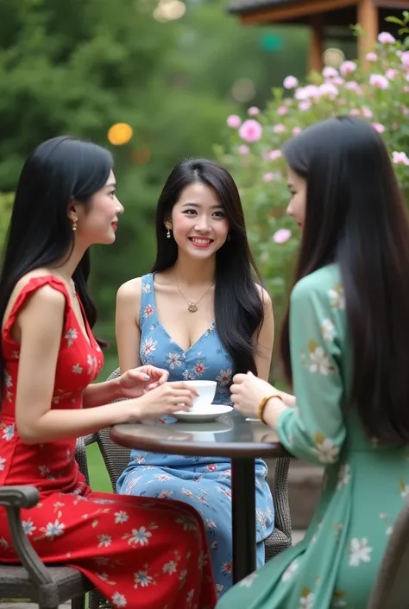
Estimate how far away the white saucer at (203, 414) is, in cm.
285.7
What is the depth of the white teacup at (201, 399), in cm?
286.5
